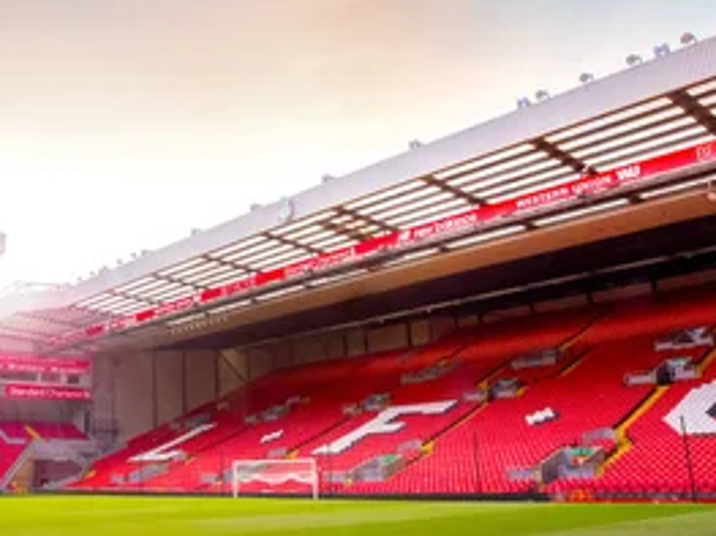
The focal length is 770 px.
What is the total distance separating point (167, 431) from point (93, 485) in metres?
5.78

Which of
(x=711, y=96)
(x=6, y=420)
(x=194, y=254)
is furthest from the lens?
(x=6, y=420)

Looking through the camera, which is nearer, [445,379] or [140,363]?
[445,379]

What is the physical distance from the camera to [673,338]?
85.2 ft

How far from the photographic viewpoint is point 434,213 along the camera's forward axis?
76.1 feet

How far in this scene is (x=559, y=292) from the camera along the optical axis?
31.9 metres

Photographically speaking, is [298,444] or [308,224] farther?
[298,444]

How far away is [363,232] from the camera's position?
80.5 feet

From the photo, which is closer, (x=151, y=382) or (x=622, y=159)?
(x=622, y=159)

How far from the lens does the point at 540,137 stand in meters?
18.5

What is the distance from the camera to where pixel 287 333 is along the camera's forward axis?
37.8 metres

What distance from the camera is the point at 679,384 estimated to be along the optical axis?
932 inches

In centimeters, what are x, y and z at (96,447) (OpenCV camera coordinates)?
(-1315, 908, 3708)

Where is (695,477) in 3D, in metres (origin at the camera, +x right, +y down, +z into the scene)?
(6.95, 4.49, 18.25)

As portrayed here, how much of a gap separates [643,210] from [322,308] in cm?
1371

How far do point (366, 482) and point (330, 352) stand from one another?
15.4 m

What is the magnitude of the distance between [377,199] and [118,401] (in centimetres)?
2252

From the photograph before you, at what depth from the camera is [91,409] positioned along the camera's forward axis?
37.9 metres

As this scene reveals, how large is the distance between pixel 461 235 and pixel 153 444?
21.3m

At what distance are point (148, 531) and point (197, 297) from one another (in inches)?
665

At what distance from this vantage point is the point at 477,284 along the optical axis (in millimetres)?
29295

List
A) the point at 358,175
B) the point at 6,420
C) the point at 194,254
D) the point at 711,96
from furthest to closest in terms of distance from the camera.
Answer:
the point at 6,420, the point at 194,254, the point at 358,175, the point at 711,96

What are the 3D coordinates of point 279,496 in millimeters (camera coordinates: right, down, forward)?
(-2580, 7232, 24324)
